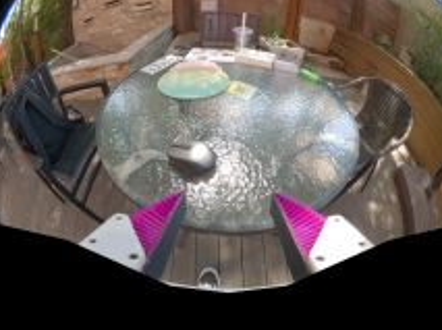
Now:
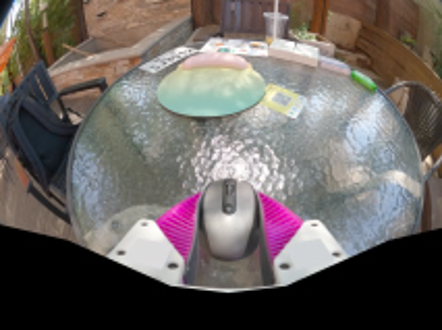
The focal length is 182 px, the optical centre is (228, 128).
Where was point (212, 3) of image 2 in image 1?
[193, 11]
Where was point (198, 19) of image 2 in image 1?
[178, 27]
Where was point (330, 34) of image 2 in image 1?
[305, 39]
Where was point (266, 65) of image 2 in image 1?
[232, 68]
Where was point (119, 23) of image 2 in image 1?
[104, 29]
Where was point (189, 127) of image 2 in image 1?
[181, 105]
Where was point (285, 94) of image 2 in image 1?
[242, 85]
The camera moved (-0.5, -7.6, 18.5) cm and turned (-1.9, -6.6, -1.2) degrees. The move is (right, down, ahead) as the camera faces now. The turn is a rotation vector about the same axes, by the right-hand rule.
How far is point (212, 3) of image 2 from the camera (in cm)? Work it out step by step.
Same point in image 1: (193, 11)
Lens distortion: too large to triangulate
Estimated depth ≈ 278.9 cm
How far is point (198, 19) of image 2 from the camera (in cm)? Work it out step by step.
Same point in image 1: (178, 27)
Lens distortion: too large to triangulate
Estimated depth ≈ 272.1 cm
